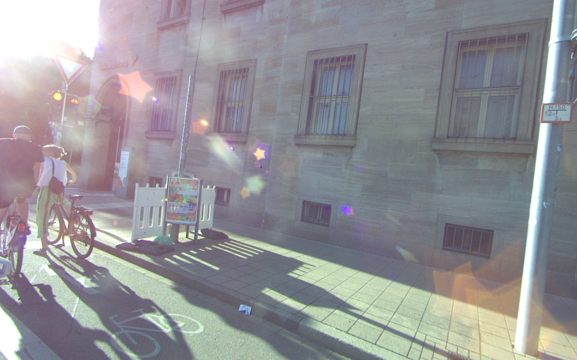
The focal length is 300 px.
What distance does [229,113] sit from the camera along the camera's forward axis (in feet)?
31.3

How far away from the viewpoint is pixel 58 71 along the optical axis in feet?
25.9

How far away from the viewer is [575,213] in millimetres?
5050

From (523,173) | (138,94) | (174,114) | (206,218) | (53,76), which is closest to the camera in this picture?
(523,173)

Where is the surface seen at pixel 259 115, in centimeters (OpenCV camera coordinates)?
(-89, -206, 868)

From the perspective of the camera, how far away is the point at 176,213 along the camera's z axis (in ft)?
18.9

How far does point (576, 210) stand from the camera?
5041 mm

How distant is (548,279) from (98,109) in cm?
1619

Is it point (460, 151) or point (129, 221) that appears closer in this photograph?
point (460, 151)

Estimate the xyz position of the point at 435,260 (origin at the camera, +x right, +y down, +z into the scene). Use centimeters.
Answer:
(298, 142, 607)

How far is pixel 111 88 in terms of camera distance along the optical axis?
1333cm

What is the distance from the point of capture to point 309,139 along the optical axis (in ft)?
25.1

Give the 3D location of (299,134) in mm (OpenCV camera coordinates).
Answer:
(265, -1362, 7888)

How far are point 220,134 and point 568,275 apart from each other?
340 inches

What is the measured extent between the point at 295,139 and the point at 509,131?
464 centimetres

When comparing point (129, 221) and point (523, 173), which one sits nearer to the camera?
point (523, 173)

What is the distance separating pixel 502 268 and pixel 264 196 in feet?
18.6

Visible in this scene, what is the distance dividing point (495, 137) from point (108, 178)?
15570mm

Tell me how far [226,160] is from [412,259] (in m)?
5.92

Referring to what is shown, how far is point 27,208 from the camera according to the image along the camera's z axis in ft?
13.6

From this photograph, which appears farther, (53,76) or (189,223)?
(53,76)

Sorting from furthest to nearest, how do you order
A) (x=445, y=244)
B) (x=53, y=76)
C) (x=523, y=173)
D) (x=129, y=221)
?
(x=53, y=76) > (x=129, y=221) > (x=445, y=244) > (x=523, y=173)

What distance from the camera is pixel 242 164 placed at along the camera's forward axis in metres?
8.90
